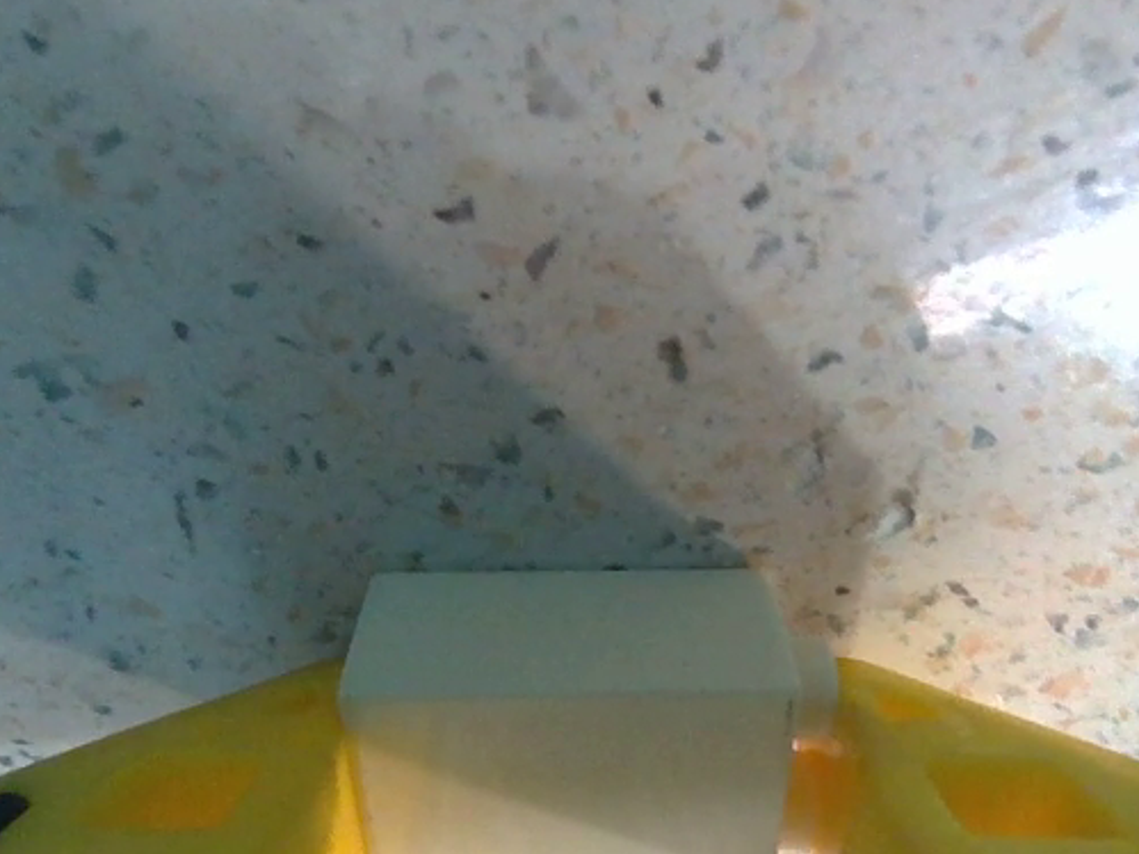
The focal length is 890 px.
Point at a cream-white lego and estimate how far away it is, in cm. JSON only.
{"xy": [571, 750], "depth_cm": 7.4}
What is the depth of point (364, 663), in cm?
7.5
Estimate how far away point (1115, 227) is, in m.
0.071
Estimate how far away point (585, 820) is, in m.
0.078
